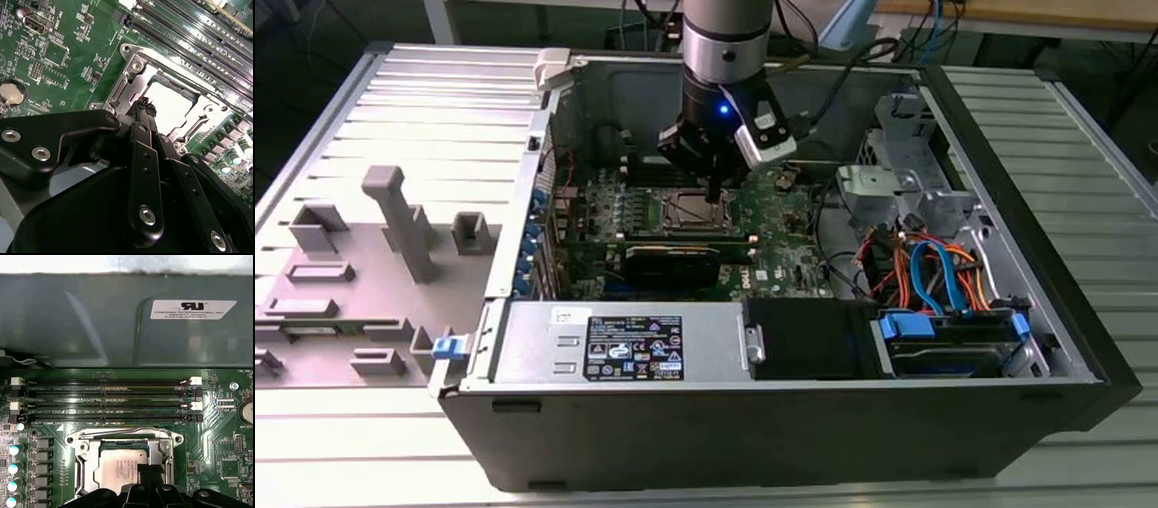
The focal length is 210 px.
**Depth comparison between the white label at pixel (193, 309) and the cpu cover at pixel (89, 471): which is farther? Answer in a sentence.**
The cpu cover lies farther out.

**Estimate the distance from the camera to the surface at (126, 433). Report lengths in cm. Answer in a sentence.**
The surface at (126, 433) sits about 17.9 cm away.

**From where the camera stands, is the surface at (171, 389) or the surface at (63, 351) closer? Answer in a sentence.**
The surface at (63, 351) is closer to the camera.

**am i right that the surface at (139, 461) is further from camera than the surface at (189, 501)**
yes

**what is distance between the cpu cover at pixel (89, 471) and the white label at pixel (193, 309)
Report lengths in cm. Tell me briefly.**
Approximately 15.1 cm.

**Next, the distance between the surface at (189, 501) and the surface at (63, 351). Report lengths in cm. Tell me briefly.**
Around 11.9 cm.

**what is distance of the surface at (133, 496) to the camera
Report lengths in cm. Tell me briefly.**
Around 9.8 cm.

